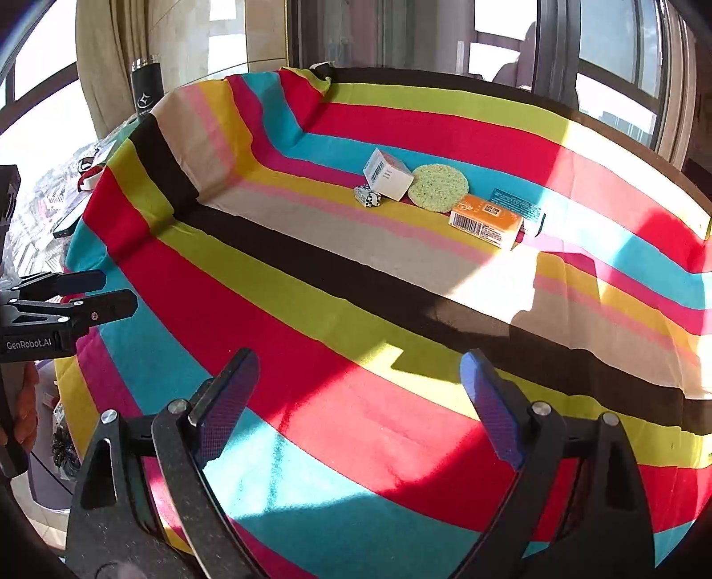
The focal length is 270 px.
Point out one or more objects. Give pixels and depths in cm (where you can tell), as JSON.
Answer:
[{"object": "round green sponge", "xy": [438, 188], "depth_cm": 31.0}, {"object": "black flask", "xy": [146, 89]}, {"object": "orange barcoded box", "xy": [485, 222], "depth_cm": 25.8}, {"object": "teal box", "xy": [519, 206], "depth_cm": 28.1}, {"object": "small black-and-white patterned packet", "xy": [368, 196], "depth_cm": 30.9}, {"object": "white barcoded box", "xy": [386, 174], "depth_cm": 29.8}]

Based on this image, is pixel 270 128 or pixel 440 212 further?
pixel 270 128

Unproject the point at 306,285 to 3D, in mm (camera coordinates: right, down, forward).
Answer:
(-44, 7, 226)

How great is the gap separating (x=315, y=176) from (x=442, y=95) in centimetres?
22.3

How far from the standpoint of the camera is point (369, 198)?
30.9 centimetres

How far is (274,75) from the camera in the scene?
0.35 meters

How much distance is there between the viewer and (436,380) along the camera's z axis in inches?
6.48

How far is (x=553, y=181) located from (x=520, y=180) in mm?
48

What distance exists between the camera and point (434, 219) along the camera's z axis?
0.30 metres

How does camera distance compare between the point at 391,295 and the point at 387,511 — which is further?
the point at 391,295

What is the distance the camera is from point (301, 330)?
0.19 meters

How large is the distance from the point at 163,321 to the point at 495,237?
1.078 ft

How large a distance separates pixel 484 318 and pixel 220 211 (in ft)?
1.08

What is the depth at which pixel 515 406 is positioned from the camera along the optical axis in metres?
0.07

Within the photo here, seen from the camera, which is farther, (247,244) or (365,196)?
(365,196)

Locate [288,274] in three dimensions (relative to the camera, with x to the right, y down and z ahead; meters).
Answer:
(-0.063, -0.002, 0.235)

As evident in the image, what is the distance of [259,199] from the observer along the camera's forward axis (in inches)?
13.34

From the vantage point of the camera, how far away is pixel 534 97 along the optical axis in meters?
0.25
